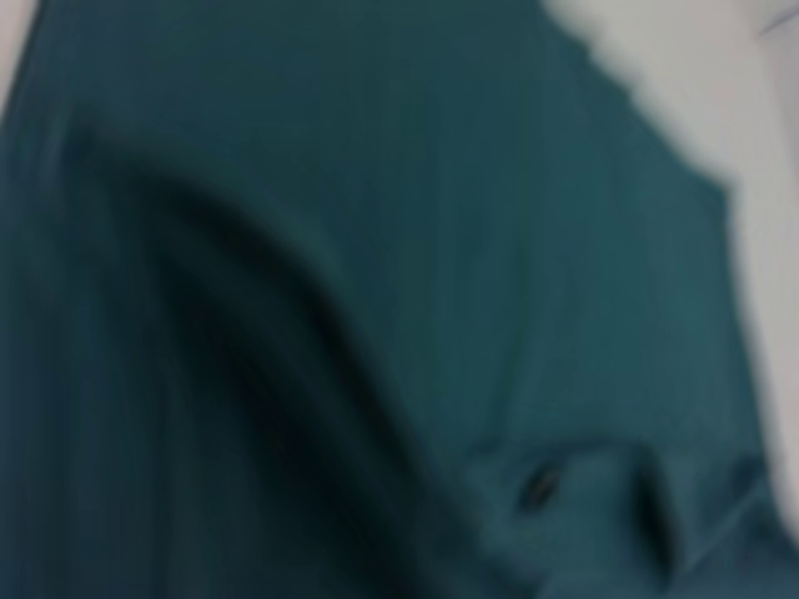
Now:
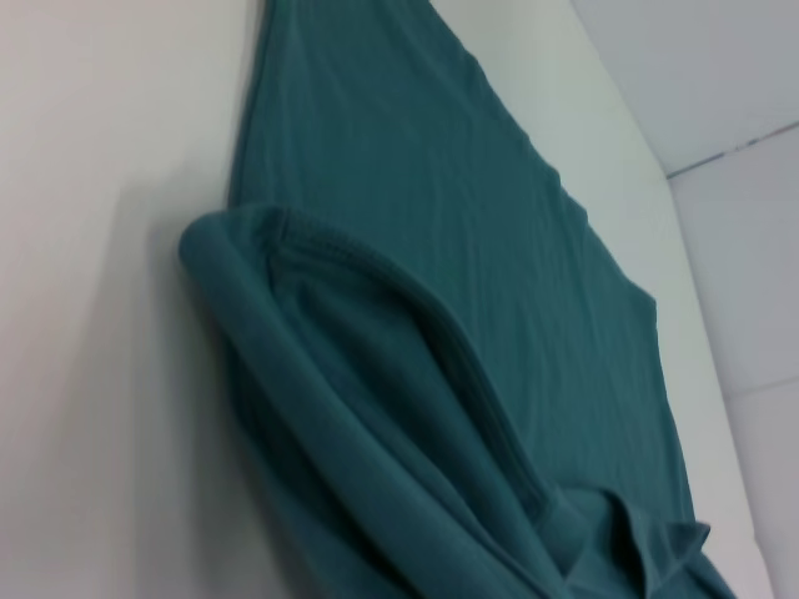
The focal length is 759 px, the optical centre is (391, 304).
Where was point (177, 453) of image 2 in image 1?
out of view
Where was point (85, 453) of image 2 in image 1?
out of view
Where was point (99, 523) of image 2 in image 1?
out of view
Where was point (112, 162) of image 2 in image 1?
out of view
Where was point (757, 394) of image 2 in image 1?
out of view
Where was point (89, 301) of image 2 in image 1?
out of view
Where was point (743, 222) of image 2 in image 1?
out of view
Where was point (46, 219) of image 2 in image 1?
out of view
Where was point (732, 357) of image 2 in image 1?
out of view
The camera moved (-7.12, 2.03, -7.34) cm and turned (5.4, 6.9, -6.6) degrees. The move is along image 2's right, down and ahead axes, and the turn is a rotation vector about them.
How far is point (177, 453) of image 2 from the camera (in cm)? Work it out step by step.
Match in image 1: out of view, so can't triangulate
Depth by eye ≈ 20.6 cm
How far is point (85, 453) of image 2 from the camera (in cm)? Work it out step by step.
Match in image 1: out of view, so can't triangulate
Depth by eye ≈ 18.3 cm
